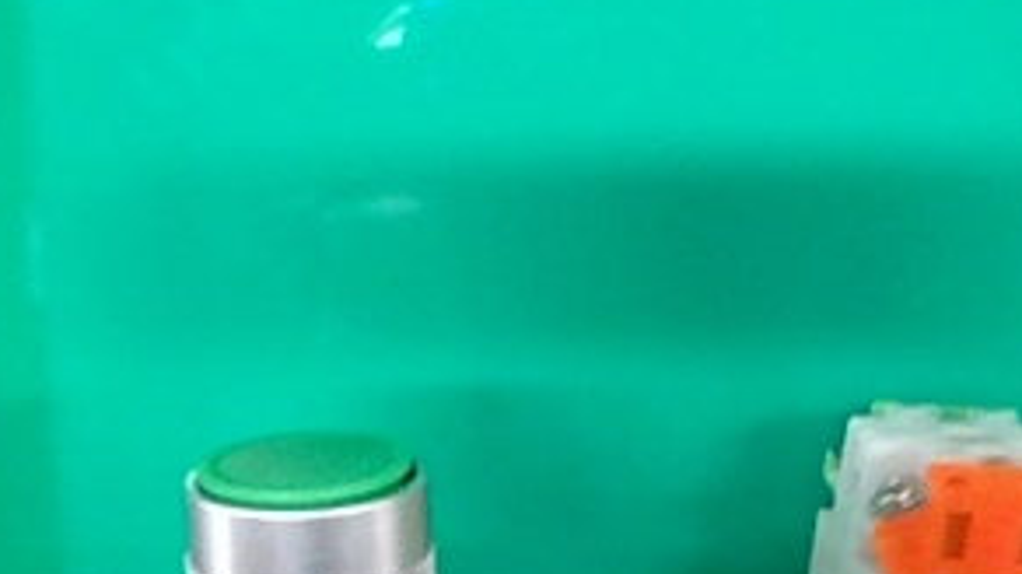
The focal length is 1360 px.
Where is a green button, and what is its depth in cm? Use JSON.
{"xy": [285, 474], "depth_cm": 14.9}
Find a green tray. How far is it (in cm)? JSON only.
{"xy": [582, 43], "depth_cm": 21.2}
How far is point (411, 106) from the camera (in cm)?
21.5
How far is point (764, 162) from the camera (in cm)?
21.6
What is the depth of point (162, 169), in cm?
22.0
